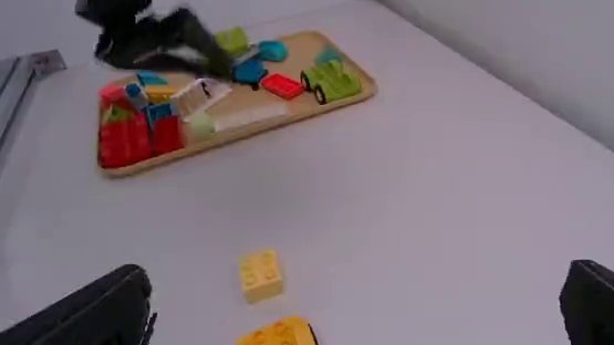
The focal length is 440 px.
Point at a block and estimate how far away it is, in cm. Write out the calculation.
Position in the image: (261, 278)
Edges: (254, 254), (266, 297)
Size in the image = √((266 − 254)² + (297 − 254)²) = 45 px
Physical size ≈ 3.9 cm
Depth = focal length × physical size ÷ size in the image = 440 × 3.9 ÷ 45 = 38.1 cm
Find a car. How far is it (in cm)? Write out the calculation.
Position in the image: (330, 81)
Edges: (306, 89), (354, 73)
Size in the image = √((354 − 306)² + (89 − 73)²) = 51 px
Physical size ≈ 7.5 cm
Depth = focal length × physical size ÷ size in the image = 440 × 7.5 ÷ 51 = 64.7 cm
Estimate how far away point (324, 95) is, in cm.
59.1
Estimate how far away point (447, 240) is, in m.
0.40
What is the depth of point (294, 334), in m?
0.31
